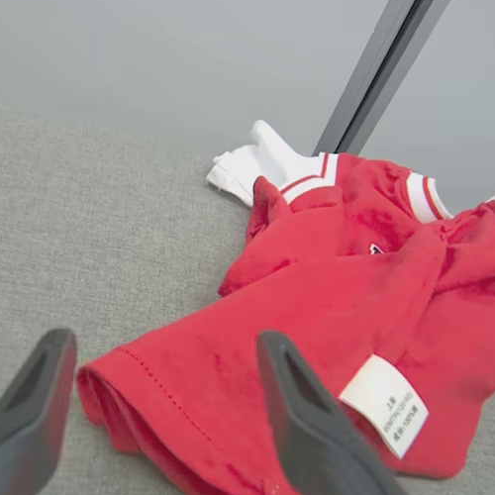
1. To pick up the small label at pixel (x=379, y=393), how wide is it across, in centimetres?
~3.2 cm
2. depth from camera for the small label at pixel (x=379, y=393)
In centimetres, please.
~18.1 cm
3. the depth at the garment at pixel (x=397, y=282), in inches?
~8.5 in
